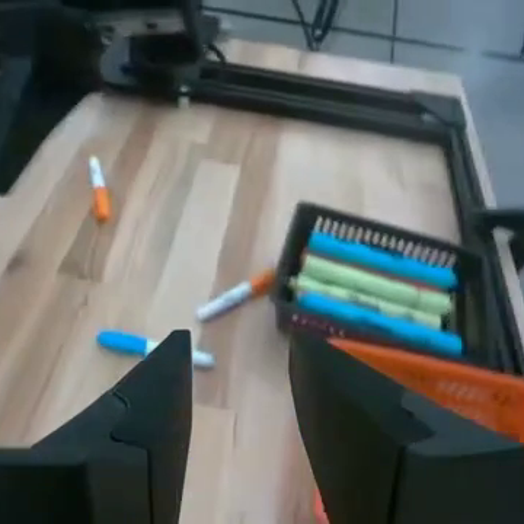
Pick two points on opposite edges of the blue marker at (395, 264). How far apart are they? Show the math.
True span ≈ 11.9 cm
Edge pixels: (310, 241), (456, 281)
Apparent span = √((456 − 310)² + (281 − 241)²) = 151 px
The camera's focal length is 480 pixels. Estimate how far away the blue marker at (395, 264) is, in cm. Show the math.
Depth = focal length × true span ÷ apparent span = 480 × 11.9 ÷ 151 = 37.8 cm
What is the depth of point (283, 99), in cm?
56.2
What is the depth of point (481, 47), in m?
2.499
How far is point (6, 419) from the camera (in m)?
0.319
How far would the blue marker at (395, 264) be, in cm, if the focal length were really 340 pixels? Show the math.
Depth = focal length × true span ÷ apparent span = 340 × 11.9 ÷ 151 = 26.8 cm
